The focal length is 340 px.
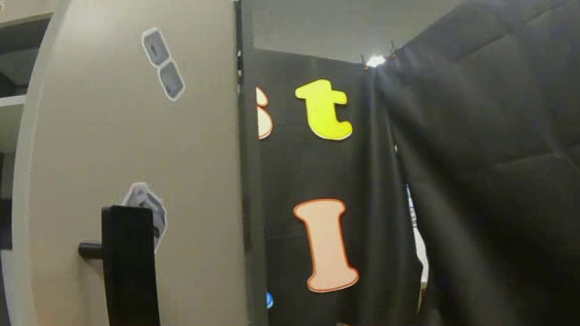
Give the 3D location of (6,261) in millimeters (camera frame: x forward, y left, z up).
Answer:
(498, 631, -238)

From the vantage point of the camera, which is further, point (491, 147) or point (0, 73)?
point (491, 147)

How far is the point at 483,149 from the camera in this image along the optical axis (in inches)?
29.90

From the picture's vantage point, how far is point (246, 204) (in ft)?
1.128

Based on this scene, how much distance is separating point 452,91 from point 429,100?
0.096 m

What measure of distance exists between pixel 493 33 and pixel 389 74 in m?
0.473

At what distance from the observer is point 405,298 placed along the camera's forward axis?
905mm

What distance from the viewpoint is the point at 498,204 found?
699 mm

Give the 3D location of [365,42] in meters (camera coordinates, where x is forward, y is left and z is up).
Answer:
(1.357, -0.349, 0.611)

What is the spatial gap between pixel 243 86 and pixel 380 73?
96.2 cm

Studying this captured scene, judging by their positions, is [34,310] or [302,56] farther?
[302,56]

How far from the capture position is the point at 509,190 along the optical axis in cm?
67.4

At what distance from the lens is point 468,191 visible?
2.624 ft

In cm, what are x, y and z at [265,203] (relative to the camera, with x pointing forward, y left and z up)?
(89.3, 6.6, -12.7)

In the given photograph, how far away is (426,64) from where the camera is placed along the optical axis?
97.3cm

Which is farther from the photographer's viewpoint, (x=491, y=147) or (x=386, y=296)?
(x=386, y=296)

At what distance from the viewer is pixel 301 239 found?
0.887 meters

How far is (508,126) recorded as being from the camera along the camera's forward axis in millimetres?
689

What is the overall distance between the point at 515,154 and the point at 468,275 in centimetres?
38.2

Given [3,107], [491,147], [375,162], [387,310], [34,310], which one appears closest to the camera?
[34,310]

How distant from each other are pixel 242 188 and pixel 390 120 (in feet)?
2.964

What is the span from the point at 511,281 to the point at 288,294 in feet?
1.957

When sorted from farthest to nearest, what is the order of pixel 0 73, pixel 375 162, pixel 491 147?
pixel 375 162 > pixel 491 147 > pixel 0 73
